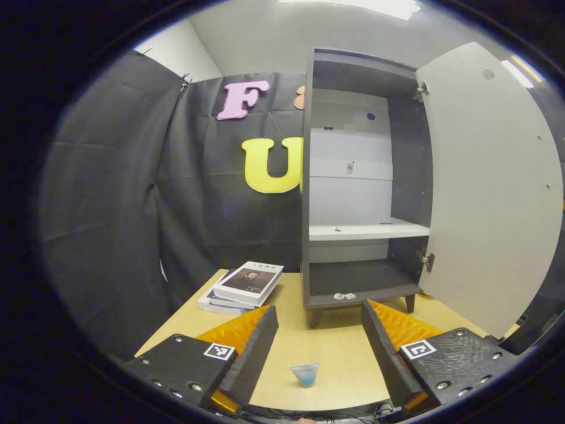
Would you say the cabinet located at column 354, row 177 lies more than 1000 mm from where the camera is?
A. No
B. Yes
A
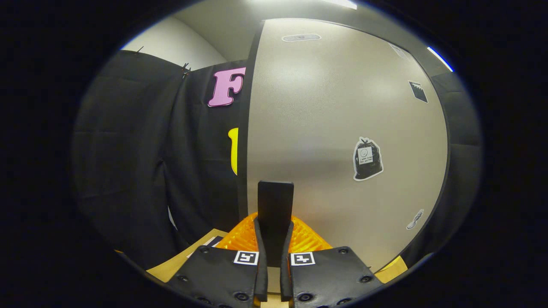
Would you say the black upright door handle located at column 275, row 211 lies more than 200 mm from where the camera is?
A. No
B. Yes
A
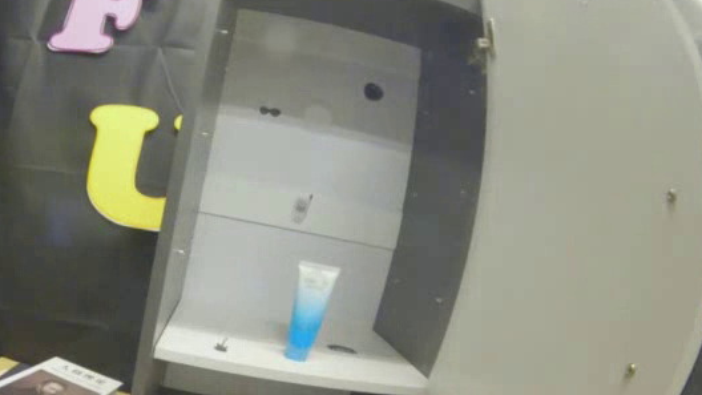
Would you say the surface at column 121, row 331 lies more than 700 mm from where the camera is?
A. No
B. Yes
B
